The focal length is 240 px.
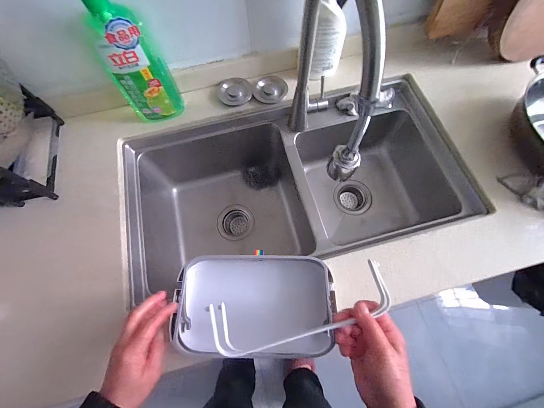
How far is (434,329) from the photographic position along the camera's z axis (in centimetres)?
106.1

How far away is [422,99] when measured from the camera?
57.3cm

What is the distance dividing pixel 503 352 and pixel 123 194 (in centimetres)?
154.8

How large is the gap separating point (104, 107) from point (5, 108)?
22.1cm

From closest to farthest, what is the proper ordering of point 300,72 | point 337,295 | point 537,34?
point 337,295, point 300,72, point 537,34

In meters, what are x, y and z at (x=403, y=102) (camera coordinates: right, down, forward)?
(0.327, -0.254, 0.609)

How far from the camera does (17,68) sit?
46.5 cm

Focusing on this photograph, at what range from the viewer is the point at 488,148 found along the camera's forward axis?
0.541m

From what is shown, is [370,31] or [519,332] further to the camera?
[519,332]

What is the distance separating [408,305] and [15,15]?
1.520m

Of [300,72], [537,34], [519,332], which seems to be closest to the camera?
[300,72]

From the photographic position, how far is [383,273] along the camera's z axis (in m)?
0.445

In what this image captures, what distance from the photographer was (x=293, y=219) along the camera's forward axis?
0.691m

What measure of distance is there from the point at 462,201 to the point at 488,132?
171 mm

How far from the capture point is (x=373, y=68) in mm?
261

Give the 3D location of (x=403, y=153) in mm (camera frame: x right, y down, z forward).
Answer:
(358, -138, 668)

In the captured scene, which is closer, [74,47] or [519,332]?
[74,47]

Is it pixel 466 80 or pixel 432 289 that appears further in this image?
pixel 466 80

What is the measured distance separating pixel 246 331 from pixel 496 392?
1329mm

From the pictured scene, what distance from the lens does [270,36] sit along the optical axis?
0.541m

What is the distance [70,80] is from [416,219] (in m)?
0.900

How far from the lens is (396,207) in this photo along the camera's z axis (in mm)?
699

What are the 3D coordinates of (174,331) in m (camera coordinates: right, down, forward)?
(-0.144, 0.189, 0.362)
